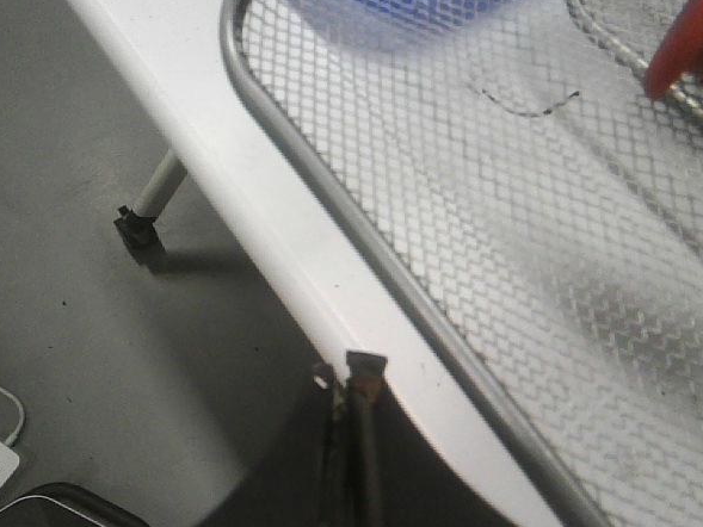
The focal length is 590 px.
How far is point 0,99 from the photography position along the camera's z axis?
109.0cm

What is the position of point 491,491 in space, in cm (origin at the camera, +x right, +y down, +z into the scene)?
(4.2, 6.9, 18.3)

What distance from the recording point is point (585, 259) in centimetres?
21.9

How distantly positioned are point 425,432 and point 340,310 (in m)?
0.05

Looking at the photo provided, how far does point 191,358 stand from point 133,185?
0.34 metres

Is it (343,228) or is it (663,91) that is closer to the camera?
(663,91)

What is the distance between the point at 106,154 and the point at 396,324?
992 millimetres

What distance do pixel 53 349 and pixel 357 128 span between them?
32.87 inches

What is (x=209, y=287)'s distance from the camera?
96.8cm

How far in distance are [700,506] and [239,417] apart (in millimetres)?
773

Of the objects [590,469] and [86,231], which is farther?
[86,231]

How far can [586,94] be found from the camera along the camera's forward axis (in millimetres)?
255

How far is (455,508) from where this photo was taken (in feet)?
0.23

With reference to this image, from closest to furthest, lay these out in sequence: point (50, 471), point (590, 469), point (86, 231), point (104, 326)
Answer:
point (590, 469), point (50, 471), point (104, 326), point (86, 231)

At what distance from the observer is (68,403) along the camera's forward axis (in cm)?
87.7

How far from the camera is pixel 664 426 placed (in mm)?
195

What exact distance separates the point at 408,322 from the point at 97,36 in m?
0.18

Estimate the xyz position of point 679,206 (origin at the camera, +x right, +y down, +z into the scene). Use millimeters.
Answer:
(127, -22, 233)

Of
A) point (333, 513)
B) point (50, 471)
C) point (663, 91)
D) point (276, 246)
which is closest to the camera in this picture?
point (333, 513)

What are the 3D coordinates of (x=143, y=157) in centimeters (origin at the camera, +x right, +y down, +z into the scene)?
(-37.8, -19.2, 105.9)

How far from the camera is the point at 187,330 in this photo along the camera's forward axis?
0.94m

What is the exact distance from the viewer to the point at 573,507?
18.2 cm
